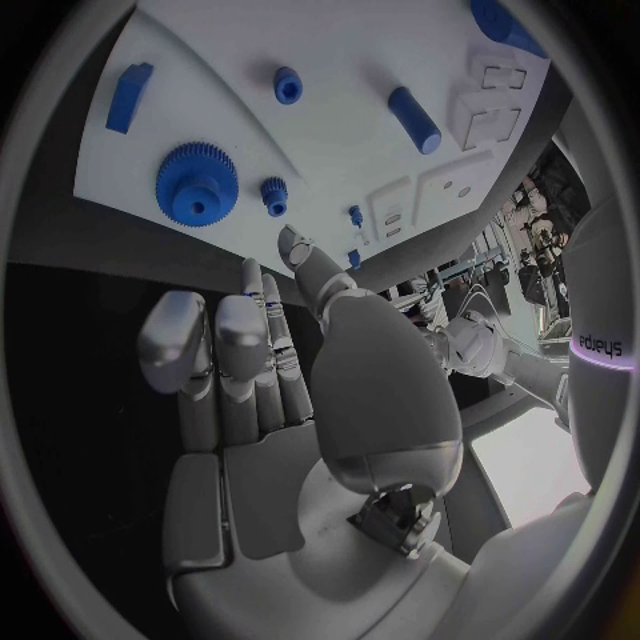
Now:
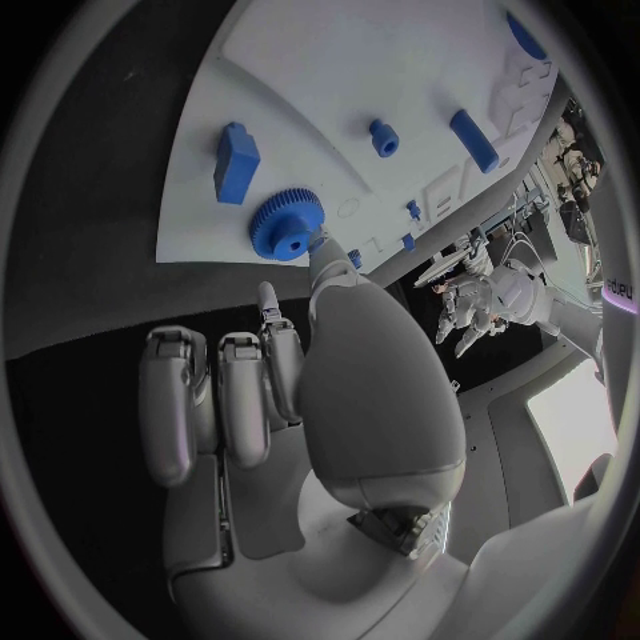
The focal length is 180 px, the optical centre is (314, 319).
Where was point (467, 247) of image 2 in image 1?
[423, 291]
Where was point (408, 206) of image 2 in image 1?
[350, 211]
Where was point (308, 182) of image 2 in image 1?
[219, 139]
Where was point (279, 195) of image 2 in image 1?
[183, 145]
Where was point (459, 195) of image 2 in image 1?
[412, 219]
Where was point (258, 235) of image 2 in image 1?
[161, 187]
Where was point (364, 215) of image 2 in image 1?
[293, 204]
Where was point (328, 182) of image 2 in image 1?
[242, 144]
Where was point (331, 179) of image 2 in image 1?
[245, 142]
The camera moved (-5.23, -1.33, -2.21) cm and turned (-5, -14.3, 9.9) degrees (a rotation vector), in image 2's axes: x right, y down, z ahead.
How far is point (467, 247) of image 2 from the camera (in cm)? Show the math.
Same point in image 1: (423, 291)
Lens distortion: too large to triangulate
Depth by eye ≈ 118.8 cm
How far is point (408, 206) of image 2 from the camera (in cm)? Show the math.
Same point in image 1: (350, 211)
Lens distortion: too large to triangulate
Depth by eye ≈ 19.2 cm
